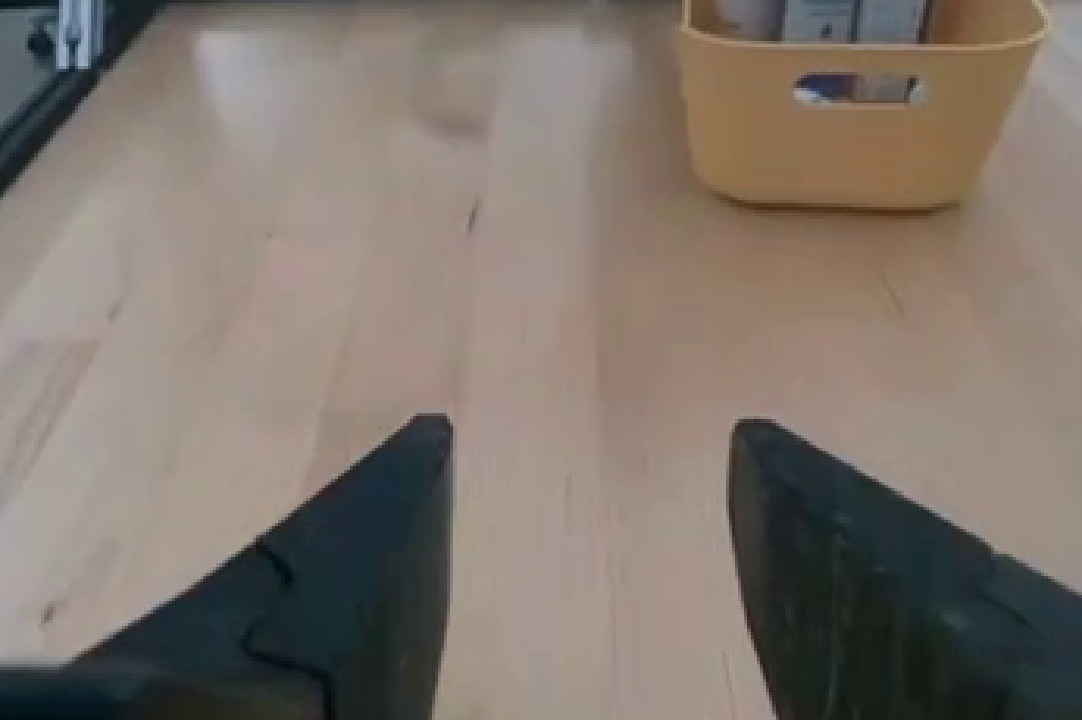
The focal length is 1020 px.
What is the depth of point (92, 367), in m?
0.37
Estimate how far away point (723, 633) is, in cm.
26.6
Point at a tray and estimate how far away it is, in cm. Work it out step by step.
Pixel: (833, 142)
Edge pixels: (679, 51), (1029, 61)
Size in pixels = √((1029 − 679)² + (61 − 51)²) = 350 px
Physical size ≈ 13.0 cm
Distance from the camera = focal length × physical size ÷ size in pixels = 1020 × 13.0 ÷ 350 = 37.9 cm
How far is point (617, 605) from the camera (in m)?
0.28
